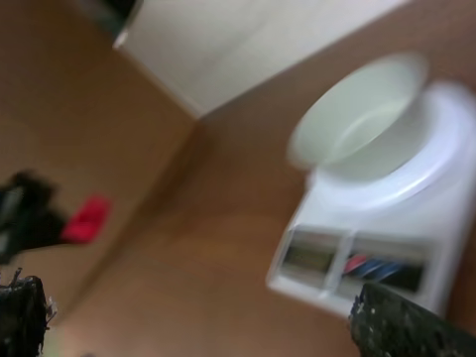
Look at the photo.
How far should you strafe to line up with the scale seen at (396,214) in m? Reply in plain English.
To line the gripper up with the scale seen at (396,214), it needs to move 0.148 m right.

Should the end effector go left or right so it's aligned with the bowl seen at (356,109)? Reply in plain English.
The lateral correction needed for the bowl seen at (356,109) is to the right.

From the fingertips, how far forward (along the gripper axis) is the bowl seen at (356,109) in m? Reply in plain English.
The approach-axis offset between the TCP and the bowl seen at (356,109) is 0.255 m.

Depth of the scale seen at (396,214) from the viewer in m? Reply in plain English.
The picture puts the scale seen at (396,214) at a depth of 0.248 m.

